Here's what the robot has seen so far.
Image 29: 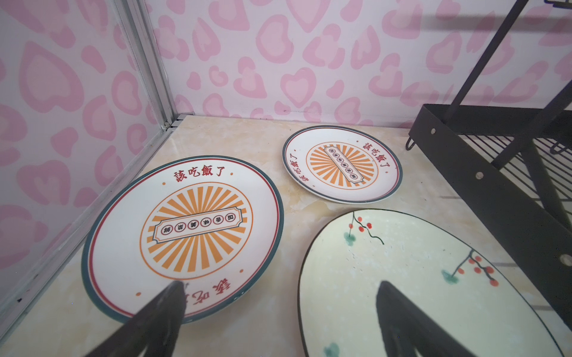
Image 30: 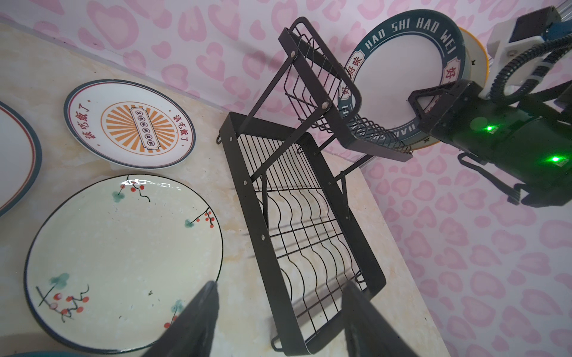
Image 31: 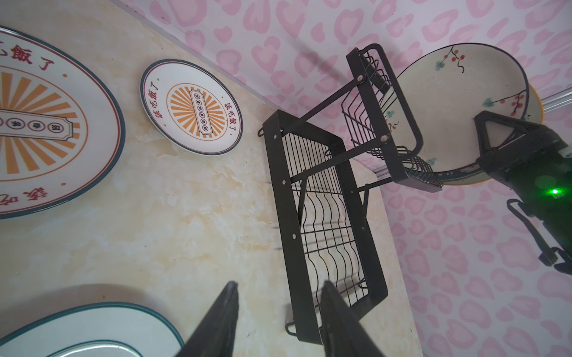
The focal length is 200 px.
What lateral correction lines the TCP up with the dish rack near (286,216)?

0.7 in right

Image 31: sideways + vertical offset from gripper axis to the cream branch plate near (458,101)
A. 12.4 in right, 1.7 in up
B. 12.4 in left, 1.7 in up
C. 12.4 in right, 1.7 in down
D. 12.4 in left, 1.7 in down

A.

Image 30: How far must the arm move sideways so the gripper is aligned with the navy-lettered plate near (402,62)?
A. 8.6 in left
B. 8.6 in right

B.

